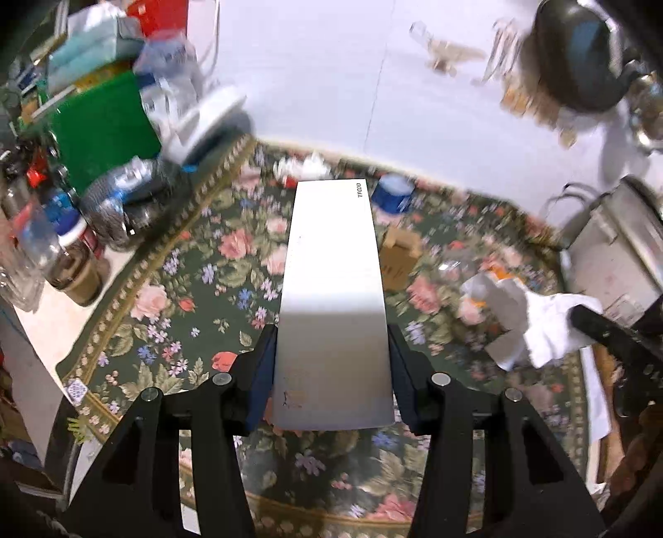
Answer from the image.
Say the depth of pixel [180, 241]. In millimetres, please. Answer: Around 324 mm.
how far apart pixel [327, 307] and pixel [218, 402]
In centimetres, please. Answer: About 6.7 cm.
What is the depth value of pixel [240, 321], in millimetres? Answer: It's 263 mm away.
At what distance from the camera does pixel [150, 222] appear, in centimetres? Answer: About 29.6 cm.
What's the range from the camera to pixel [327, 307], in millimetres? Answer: Estimated at 117 mm.
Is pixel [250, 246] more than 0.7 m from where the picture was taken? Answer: No
